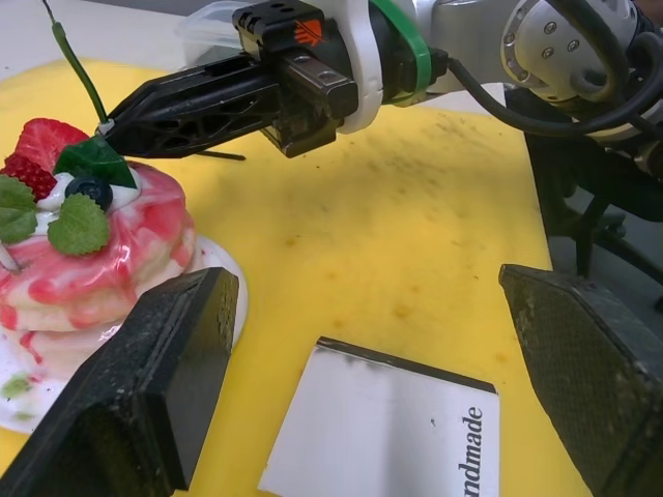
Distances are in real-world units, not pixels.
The segment joining point (571, 285) and point (380, 234) has a length of 185mm.
Point (304, 111) appears at a camera distance of 179mm.
The scene depth at point (102, 295) is 141mm.
